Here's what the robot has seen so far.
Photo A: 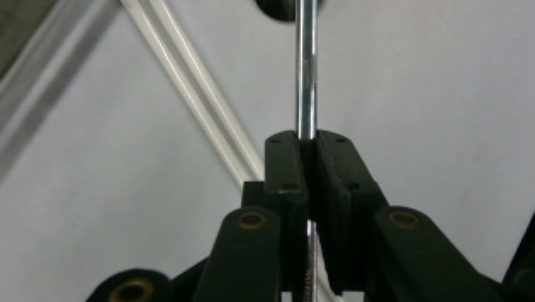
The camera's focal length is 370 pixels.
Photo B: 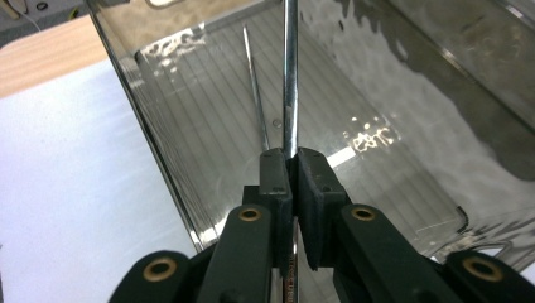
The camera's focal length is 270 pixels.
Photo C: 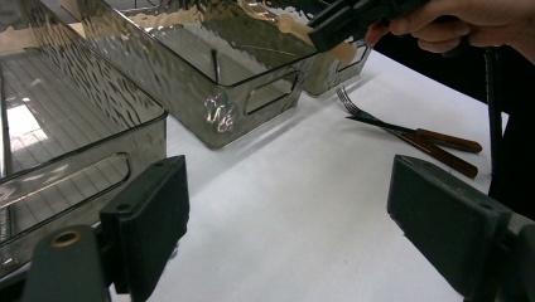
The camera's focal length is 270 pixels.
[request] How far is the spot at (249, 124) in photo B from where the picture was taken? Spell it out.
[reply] Eight inches
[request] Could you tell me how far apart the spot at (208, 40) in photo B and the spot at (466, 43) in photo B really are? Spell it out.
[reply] Eight inches
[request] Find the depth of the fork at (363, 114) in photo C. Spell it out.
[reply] Fifteen inches
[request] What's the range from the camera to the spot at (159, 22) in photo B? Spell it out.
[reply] Nine inches
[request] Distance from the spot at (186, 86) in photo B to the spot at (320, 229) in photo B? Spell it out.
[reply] Seven inches
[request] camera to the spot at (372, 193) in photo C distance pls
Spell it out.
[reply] Eleven inches
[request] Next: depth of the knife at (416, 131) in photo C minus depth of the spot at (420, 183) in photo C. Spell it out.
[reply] Eleven inches
